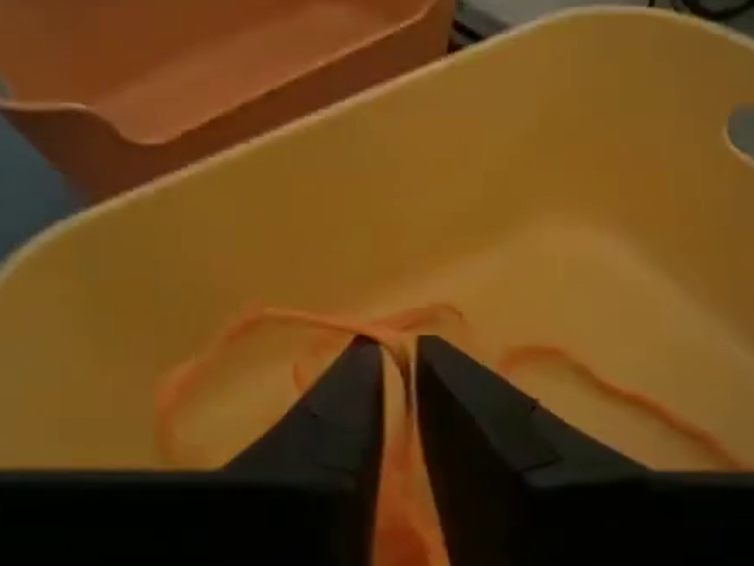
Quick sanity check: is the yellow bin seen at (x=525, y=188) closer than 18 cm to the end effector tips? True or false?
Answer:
true
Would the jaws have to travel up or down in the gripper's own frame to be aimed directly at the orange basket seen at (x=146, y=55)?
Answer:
up
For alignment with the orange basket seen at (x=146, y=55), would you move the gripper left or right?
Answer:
left
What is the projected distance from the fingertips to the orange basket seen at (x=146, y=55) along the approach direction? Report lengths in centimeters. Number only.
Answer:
22.7
